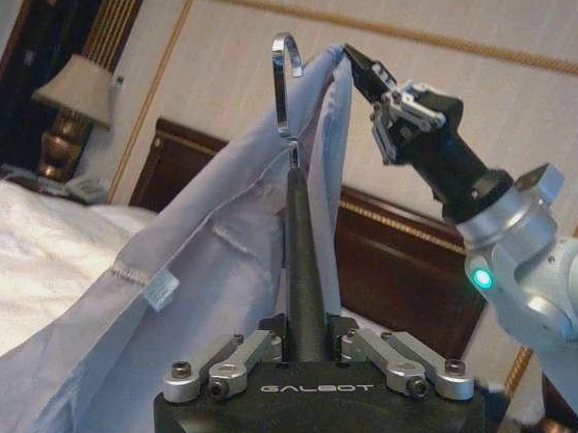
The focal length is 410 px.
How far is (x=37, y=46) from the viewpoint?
319.5cm

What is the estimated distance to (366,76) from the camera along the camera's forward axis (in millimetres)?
384

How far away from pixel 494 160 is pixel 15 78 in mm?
3389

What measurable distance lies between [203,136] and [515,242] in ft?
6.801

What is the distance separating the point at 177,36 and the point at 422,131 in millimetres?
2511

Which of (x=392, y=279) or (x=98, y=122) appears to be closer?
(x=392, y=279)

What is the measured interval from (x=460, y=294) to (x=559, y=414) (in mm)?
530

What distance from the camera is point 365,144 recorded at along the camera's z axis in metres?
1.999

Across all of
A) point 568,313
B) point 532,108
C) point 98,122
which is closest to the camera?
point 568,313

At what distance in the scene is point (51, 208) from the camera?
1425 mm

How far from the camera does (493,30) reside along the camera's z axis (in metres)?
1.873

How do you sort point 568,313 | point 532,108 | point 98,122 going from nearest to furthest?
1. point 568,313
2. point 532,108
3. point 98,122

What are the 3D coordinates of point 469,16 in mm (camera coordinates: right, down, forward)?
(828, -921, 1920)

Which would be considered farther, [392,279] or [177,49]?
[177,49]

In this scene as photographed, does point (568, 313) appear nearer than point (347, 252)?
Yes

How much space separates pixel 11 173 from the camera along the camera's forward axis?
83.19 inches

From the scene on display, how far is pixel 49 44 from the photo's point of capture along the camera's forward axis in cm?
325.0

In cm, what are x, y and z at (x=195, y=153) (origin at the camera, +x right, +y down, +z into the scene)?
(-51.3, -34.8, 226.7)

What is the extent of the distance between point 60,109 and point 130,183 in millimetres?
545

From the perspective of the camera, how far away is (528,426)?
57.05 inches

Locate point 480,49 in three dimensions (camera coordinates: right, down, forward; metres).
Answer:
(0.864, -0.754, 1.879)

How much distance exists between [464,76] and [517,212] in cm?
176.7

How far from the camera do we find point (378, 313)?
71.55 inches
